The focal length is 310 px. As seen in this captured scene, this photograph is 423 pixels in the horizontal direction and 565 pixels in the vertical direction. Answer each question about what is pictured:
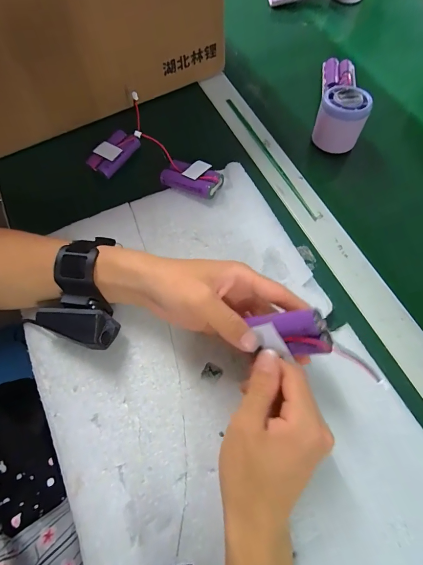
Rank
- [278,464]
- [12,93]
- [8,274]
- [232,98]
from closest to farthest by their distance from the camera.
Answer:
[278,464] < [8,274] < [12,93] < [232,98]

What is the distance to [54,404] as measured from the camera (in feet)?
0.897

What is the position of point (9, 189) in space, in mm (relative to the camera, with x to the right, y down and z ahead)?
(-277, -127, 426)

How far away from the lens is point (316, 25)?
555 mm

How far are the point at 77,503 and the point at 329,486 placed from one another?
199 millimetres

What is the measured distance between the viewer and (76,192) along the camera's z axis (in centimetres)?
46.3

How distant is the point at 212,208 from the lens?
348 millimetres

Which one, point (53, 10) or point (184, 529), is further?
point (53, 10)

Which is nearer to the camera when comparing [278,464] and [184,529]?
[278,464]

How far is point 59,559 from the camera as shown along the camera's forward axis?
27.1 cm

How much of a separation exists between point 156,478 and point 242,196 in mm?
288

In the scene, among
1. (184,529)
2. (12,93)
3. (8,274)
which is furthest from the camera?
(12,93)

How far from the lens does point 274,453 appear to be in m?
0.192

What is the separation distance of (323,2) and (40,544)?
32.40 inches

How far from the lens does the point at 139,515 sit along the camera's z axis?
9.35 inches

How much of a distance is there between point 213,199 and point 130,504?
0.295m

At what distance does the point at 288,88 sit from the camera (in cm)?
64.7

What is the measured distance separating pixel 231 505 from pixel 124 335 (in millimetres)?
166

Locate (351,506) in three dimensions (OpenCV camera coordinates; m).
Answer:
(0.108, 0.173, 0.236)

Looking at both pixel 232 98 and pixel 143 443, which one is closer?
pixel 143 443

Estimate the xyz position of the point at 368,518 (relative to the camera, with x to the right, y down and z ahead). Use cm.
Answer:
(12.0, 18.0, 23.3)

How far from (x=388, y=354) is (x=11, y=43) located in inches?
18.20

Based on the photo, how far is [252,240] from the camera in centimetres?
33.1
